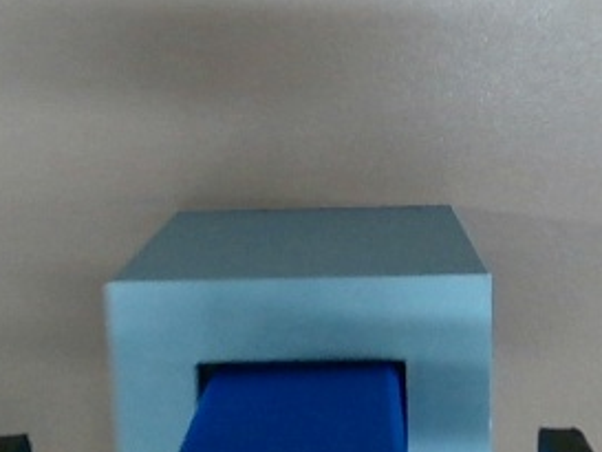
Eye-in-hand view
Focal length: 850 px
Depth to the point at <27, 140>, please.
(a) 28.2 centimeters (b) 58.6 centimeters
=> a
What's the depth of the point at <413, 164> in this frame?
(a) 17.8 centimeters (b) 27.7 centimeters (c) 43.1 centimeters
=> b
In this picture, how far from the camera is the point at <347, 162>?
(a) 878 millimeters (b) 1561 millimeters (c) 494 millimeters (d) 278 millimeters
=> d
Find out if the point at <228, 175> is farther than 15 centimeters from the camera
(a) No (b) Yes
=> b
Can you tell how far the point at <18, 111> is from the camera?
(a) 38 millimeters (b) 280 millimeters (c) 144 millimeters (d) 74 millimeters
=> b
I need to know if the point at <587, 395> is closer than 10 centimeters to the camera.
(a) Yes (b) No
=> b
